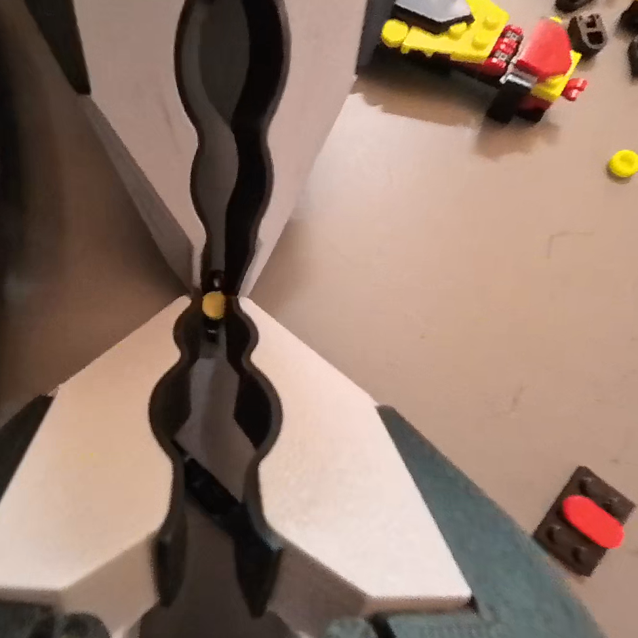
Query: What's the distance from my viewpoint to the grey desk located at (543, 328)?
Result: About 0.173 m.
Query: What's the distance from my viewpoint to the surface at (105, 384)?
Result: About 0.091 m.
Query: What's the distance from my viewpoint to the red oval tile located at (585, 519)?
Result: About 0.153 m.
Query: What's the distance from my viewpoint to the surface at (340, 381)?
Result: About 0.102 m.
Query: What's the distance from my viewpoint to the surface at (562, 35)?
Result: About 0.177 m.
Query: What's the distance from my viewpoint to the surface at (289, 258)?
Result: About 0.165 m.
